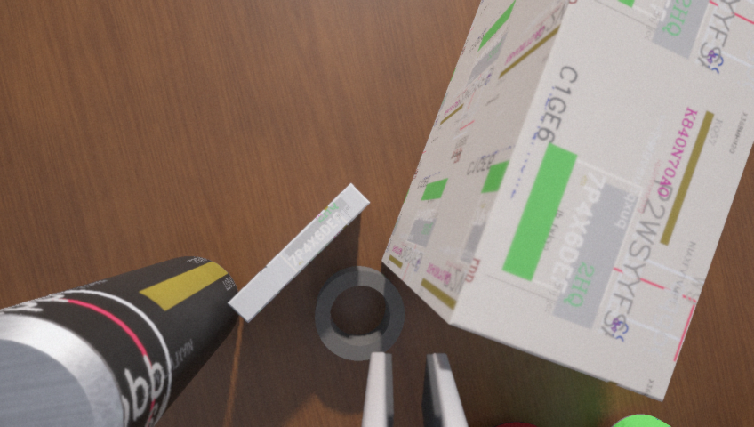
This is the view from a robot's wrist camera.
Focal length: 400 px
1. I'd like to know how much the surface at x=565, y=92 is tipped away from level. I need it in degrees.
0
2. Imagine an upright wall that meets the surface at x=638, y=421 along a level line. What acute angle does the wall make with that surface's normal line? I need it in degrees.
90
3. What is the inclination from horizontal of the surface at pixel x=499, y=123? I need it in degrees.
90
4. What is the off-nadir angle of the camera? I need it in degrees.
7
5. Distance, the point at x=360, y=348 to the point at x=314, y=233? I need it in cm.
7.2
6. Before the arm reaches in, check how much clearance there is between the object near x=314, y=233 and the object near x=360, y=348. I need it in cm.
1.7
